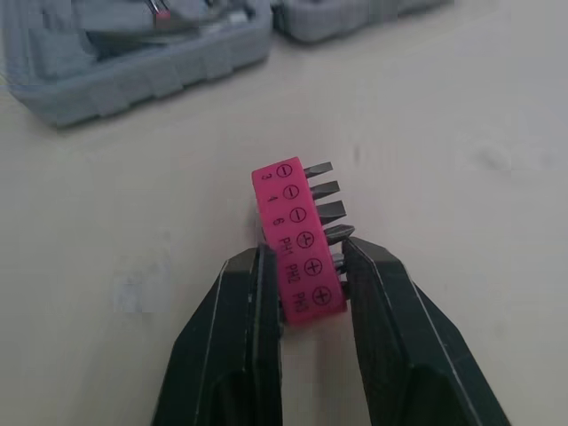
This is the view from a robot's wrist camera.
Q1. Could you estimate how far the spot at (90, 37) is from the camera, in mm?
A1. 168 millimetres.

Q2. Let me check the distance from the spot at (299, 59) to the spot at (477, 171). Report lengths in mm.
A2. 101 millimetres.

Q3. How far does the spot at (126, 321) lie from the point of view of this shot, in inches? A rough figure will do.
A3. 4 inches.

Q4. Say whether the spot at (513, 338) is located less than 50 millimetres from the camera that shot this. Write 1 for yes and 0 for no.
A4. 0

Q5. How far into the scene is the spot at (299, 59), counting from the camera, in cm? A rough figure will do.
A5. 18 centimetres.

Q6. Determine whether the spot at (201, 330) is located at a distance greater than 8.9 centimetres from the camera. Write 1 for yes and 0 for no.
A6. 0

